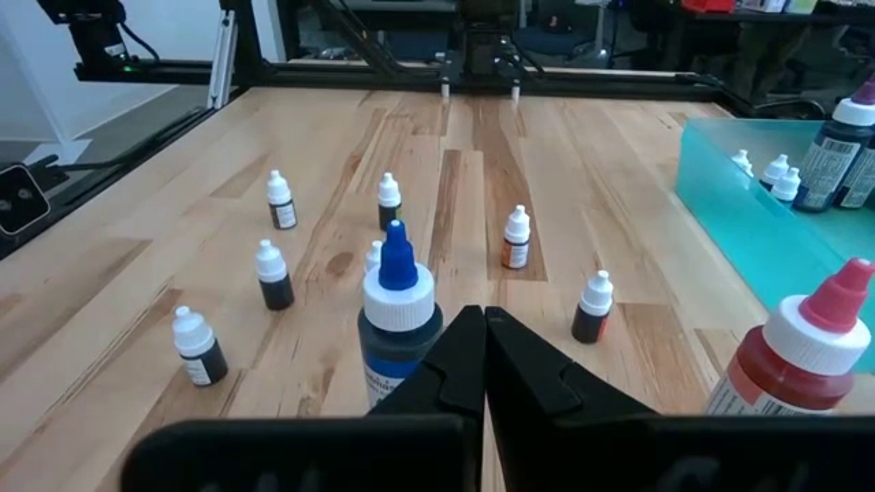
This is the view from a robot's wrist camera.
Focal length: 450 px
Question: In the OpenGL convention, where the camera looks down the negative z axis, which object has the more negative z value, the pink bottle at <788, 377> or the blue bottle at <842, 137>?
Answer: the blue bottle

Question: In a selfie-style mirrored version of this photo, is the pink bottle at <788, 377> on the right side?
Answer: no

Question: To make the blue-capped bottle at <399, 316> bump the blue bottle at <842, 137> by a sideways shove, should the shove go leftward or rightward, as the camera sees it?
Answer: rightward

Question: Which side of the blue bottle at <842, 137> is the inner side, facing the blue-capped bottle at <399, 316>, in the image, right or left?
Answer: left

Question: Which direction, left or right in the image, do you nudge the pink bottle at <788, 377> to move it farther from the small white-capped bottle at <517, 231>?
Answer: right

Question: Suppose a laser rangefinder on the camera measures both. Which reflection returns later, the small white-capped bottle at <517, 231> or the blue-capped bottle at <399, 316>?
Answer: the small white-capped bottle

